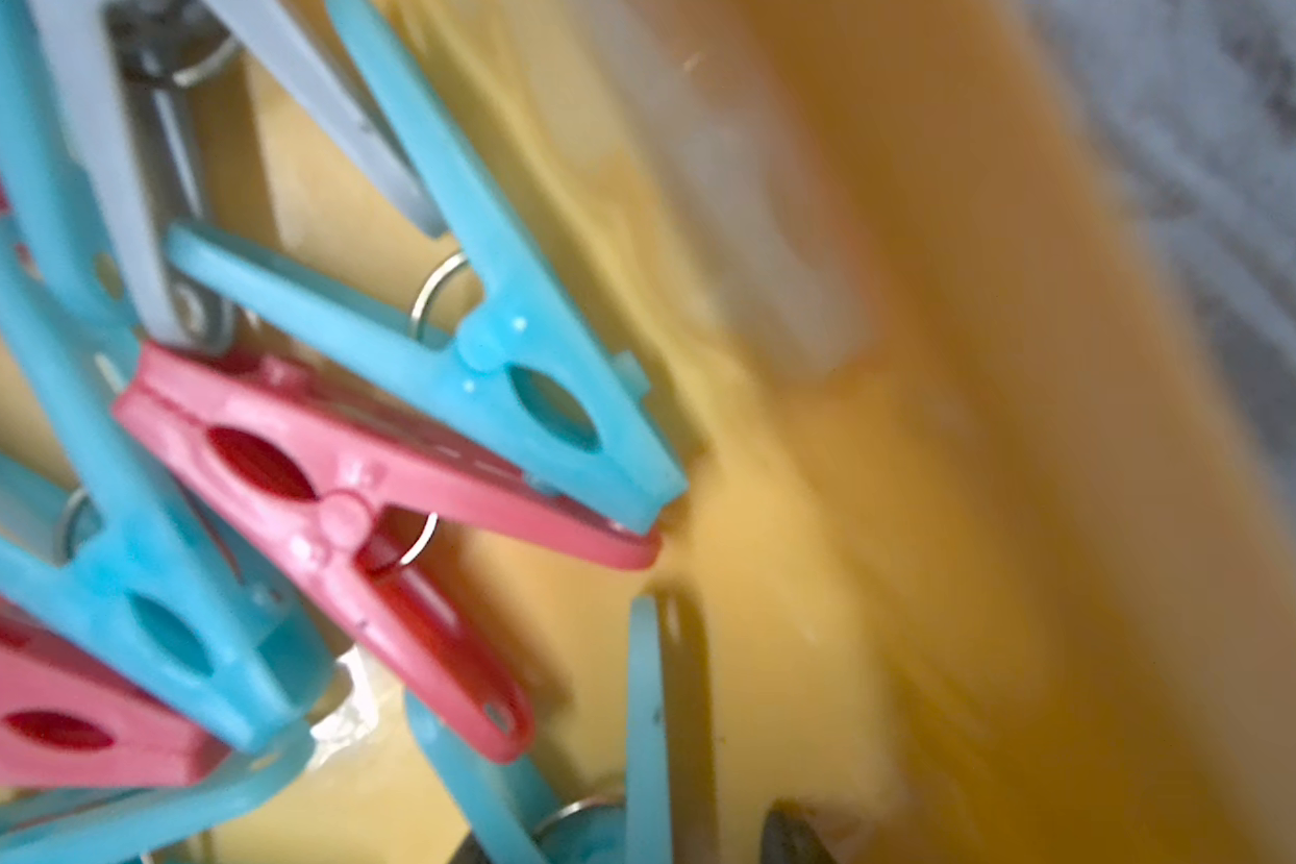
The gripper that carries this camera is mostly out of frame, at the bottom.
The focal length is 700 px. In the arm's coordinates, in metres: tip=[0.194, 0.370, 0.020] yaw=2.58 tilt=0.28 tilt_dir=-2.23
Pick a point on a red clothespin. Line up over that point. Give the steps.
Red clothespin: pixel (299, 455)
Where the gripper would land: (647, 859)
Offset right in the image ≈ -0.036 m
Offset up in the image ≈ 0.054 m
Image right, in the arm's axes = (cos(yaw), sin(yaw)) = (cos(2.58), sin(2.58)) = (-0.846, 0.533)
Image up, in the arm's axes = (-sin(yaw), cos(yaw)) = (-0.533, -0.846)
Move = offset right × image right + offset up × image up = -0.036 × (-0.846, 0.533) + 0.054 × (-0.533, -0.846) = (0.002, -0.065) m
Goal = tip + move = (0.194, 0.370) + (0.002, -0.065) = (0.196, 0.305) m
Length of the move = √(0.002² + (-0.065)²) = 0.065 m
Lined up before moving (within 0.02 m)? 0.065 ≥ 0.02, so no
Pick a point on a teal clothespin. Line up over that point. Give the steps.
Teal clothespin: pixel (577, 856)
Where the gripper would land: (647, 859)
Offset right in the image ≈ -0.008 m
Offset up in the image ≈ 0.005 m
Image right, in the arm's axes = (cos(yaw), sin(yaw)) = (cos(2.58), sin(2.58)) = (-0.846, 0.533)
Image up, in the arm's axes = (-sin(yaw), cos(yaw)) = (-0.533, -0.846)
Move = offset right × image right + offset up × image up = -0.008 × (-0.846, 0.533) + 0.005 × (-0.533, -0.846) = (0.004, -0.008) m
Goal = tip + move = (0.194, 0.370) + (0.004, -0.008) = (0.198, 0.362) m
Length of the move = √(0.004² + (-0.008)²) = 0.009 m
Lined up before moving (within 0.02 m)? 0.009 < 0.02, so yes
